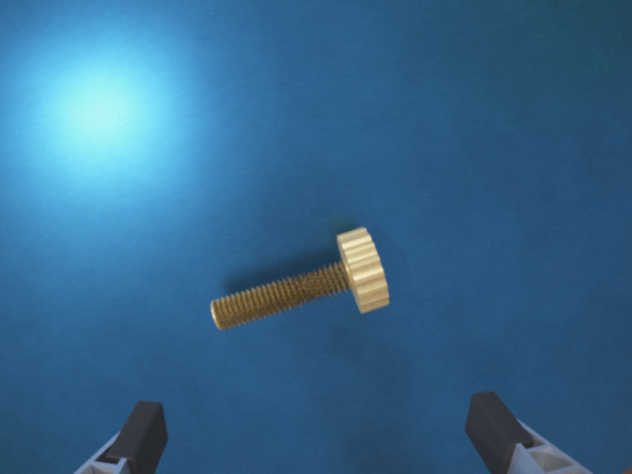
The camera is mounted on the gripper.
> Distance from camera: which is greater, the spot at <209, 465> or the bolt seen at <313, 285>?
The spot at <209, 465>.
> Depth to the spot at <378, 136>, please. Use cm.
Roughly 25.5cm.
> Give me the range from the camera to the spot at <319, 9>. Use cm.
Roughly 23.5cm.
